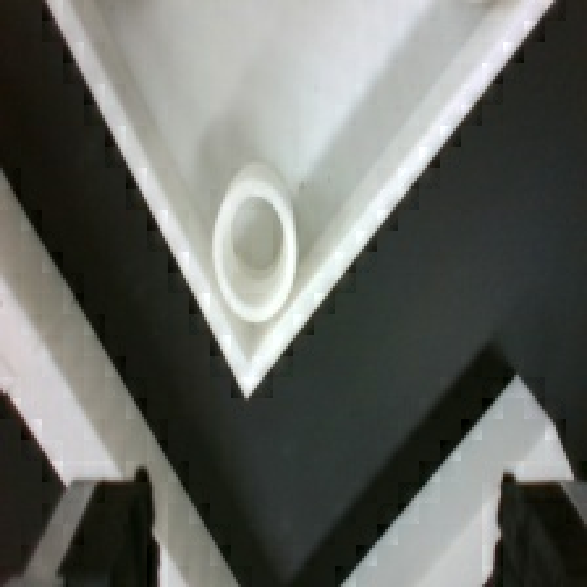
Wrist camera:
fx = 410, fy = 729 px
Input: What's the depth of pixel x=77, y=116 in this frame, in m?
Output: 0.173 meters
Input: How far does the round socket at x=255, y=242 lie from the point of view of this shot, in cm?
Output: 18.5 centimeters
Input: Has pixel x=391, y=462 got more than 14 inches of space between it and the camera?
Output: no
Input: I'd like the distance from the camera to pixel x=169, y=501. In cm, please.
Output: 18.9 centimeters
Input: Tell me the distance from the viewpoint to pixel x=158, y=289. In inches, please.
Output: 7.4 inches
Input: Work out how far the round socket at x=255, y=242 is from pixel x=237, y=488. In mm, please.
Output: 72 millimeters
